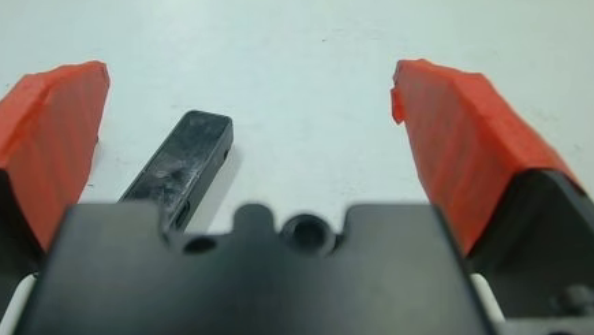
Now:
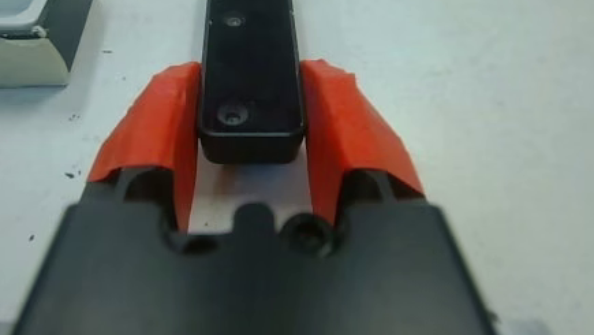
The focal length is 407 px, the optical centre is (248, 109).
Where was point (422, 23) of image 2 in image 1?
[323, 183]
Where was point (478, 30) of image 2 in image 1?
[365, 193]
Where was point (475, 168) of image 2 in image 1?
hidden
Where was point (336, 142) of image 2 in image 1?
on the gripper
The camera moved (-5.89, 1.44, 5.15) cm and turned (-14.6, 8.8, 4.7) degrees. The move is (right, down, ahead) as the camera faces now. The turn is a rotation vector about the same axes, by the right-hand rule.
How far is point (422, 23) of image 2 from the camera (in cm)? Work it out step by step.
In image 1: (323, 183)
Lens distortion: small
With the camera's turn undone = (323, 183) rotated by (14.6, -8.8, -4.7) degrees = (260, 74)
Shift in x = 260 - 422 = -162 px
Pixels from centre = 260 - 248 = 12 px
Depth = (focal length * move right - pixels from centre * move ahead) / shift = (407 * (-5.89) - 12 * 5.15) / (-162) = (-2397.23 - 61.8) / (-162) = -2459.03 / (-162) = 15.2 cm
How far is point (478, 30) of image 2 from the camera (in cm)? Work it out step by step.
In image 1: (365, 193)
Lens distortion: small
With the camera's turn undone = (365, 193) rotated by (14.6, -8.8, -4.7) degrees = (300, 80)
Shift in x = 300 - 478 = -178 px
Pixels from centre = 300 - 248 = 52 px
Depth = (focal length * move right - pixels from centre * move ahead) / shift = (407 * (-5.89) - 52 * 5.15) / (-178) = (-2397.23 - 267.8) / (-178) = -2665.03 / (-178) = 15.0 cm
